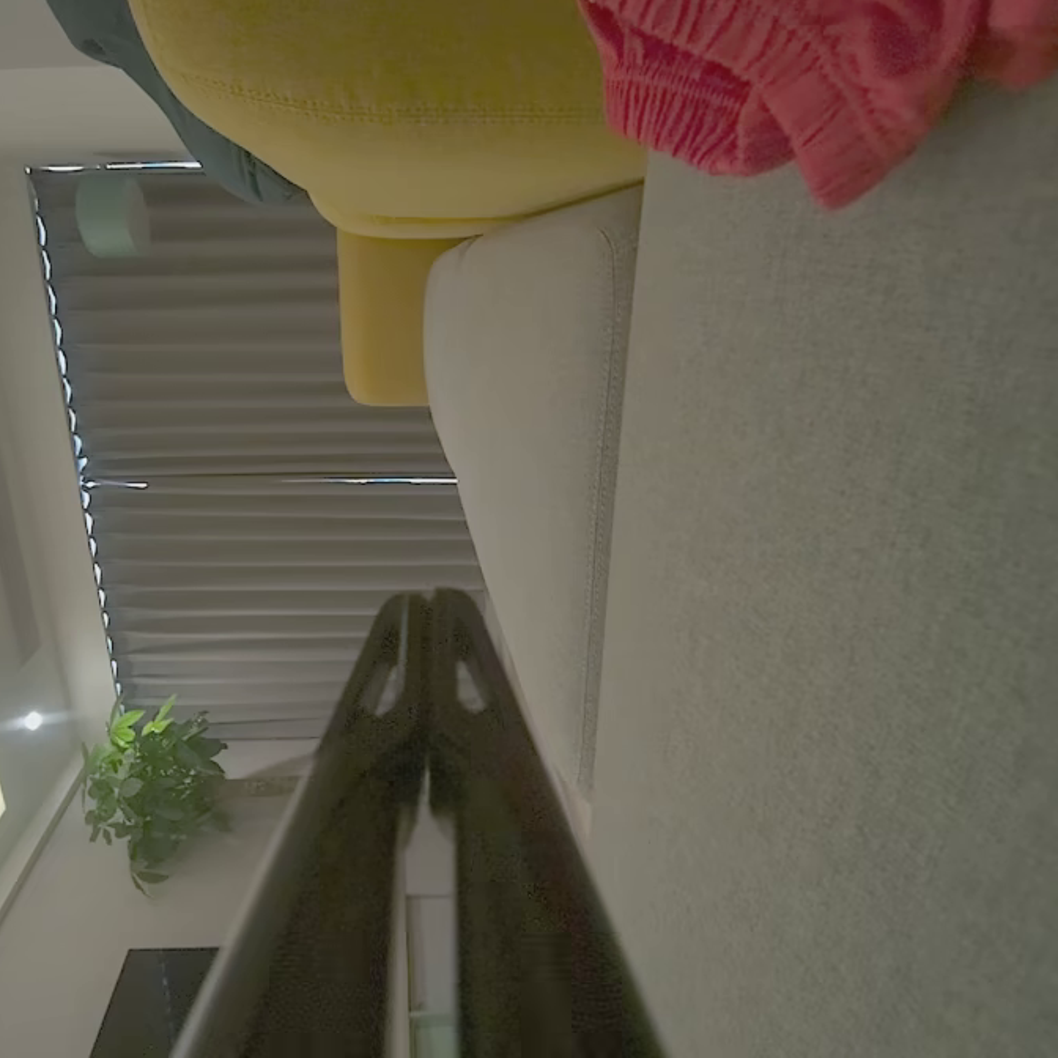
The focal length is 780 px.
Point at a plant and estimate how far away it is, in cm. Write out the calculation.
Location: (153, 781)
Endpoints: (89, 835), (210, 735)
Apparent span = √((210 - 89)² + (835 - 735)²) = 157 px
Actual span ≈ 74.4 cm
Distance from the camera = focal length × actual span / apparent span = 780 × 74.4 / 157 = 369.6 cm
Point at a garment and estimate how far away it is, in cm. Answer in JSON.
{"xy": [799, 35], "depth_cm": 13.9}
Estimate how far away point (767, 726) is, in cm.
23.8
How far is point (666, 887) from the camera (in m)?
0.328
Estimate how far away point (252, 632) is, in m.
4.220
